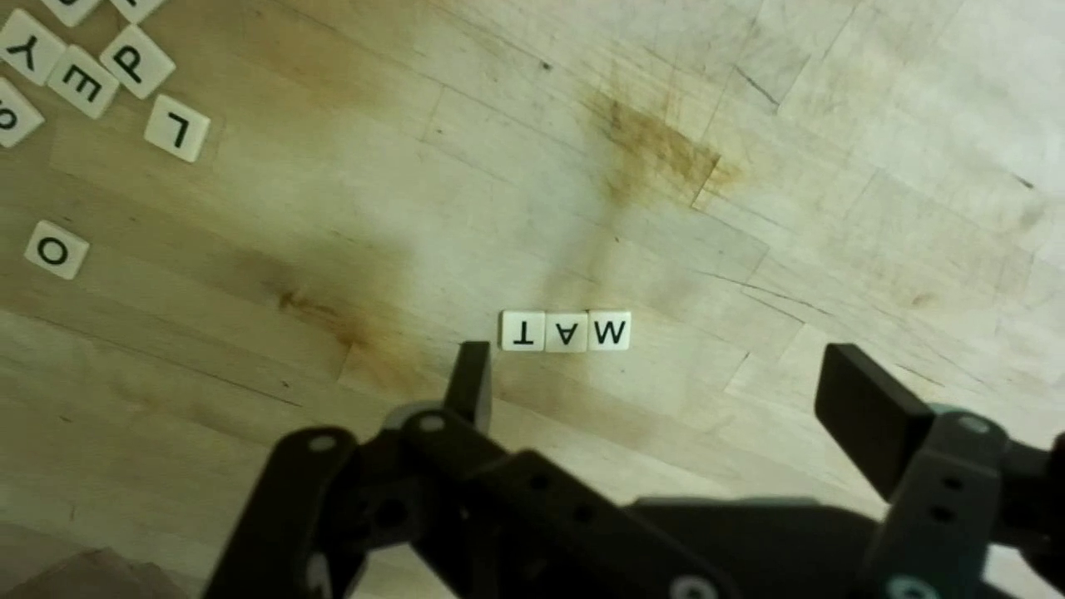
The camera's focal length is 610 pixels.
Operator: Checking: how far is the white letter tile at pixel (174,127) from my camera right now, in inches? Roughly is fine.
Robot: 9
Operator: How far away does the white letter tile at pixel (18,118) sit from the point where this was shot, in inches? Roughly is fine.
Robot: 9
